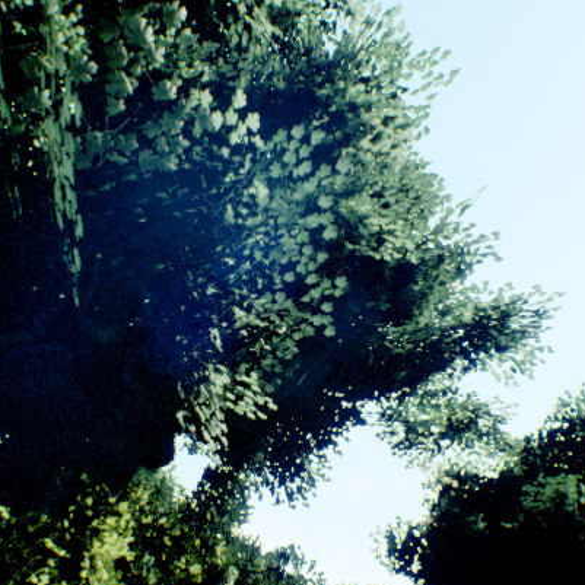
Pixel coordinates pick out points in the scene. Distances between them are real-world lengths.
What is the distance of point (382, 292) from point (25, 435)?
1747cm

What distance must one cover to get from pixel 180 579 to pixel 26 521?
49.6ft

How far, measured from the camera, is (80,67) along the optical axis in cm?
1038

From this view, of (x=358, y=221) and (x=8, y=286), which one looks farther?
(x=358, y=221)

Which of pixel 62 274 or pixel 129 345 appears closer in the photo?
pixel 62 274

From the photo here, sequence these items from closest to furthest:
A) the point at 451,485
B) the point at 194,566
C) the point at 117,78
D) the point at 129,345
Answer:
the point at 117,78 < the point at 129,345 < the point at 194,566 < the point at 451,485

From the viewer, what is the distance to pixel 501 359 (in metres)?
27.8

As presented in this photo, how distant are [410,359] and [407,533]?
70.8 feet

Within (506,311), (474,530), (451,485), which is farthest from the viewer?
(451,485)

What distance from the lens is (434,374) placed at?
1178 inches

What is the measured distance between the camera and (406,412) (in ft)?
100.0

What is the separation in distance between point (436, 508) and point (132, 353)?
3101 centimetres

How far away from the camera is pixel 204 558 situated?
156ft

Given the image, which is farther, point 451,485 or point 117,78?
point 451,485

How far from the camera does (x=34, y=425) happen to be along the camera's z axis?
21.9m

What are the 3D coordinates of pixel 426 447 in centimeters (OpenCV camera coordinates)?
(843, 979, 2900)

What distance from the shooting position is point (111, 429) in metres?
18.7

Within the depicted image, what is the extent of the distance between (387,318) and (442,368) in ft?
15.4

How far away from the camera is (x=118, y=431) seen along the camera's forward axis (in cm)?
1881

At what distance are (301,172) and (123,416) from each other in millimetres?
12488

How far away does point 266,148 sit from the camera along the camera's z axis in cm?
1571

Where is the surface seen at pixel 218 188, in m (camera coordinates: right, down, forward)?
(-2.44, -3.33, 15.43)

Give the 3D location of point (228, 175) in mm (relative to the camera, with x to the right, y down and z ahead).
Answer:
(-2049, -3646, 15038)
